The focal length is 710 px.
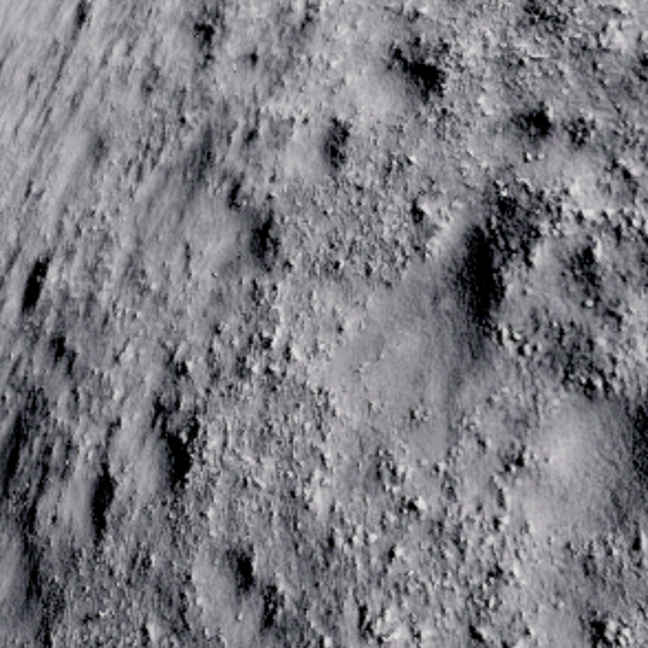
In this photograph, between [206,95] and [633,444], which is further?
[206,95]

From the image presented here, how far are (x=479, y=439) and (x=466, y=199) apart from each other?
76.8 inches

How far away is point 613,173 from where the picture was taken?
194 inches

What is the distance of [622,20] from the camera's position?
17.7 feet

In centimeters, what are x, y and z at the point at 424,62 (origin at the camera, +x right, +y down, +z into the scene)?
(92, -242, 650)

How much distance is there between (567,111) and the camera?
17.6 feet

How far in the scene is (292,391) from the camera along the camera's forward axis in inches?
231

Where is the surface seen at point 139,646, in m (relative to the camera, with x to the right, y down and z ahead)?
(-1.52, 2.65, 5.80)

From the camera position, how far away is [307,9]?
800 centimetres

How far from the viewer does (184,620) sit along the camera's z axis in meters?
5.62

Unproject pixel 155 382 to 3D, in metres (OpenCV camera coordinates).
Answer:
(-1.68, 0.57, 6.96)

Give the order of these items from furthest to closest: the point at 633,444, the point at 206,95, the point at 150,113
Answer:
the point at 150,113 > the point at 206,95 > the point at 633,444

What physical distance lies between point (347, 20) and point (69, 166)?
481cm

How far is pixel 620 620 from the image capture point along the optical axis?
387 cm

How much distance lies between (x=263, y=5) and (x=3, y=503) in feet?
21.8

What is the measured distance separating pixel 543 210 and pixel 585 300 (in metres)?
0.82

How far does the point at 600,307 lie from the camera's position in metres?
4.61

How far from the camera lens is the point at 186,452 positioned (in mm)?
6308

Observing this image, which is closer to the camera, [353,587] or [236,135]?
[353,587]

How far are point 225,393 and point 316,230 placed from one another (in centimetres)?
170

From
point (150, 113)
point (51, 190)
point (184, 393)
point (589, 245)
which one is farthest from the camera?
point (51, 190)

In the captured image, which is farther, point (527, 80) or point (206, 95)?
point (206, 95)

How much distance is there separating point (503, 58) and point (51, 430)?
5.96 meters
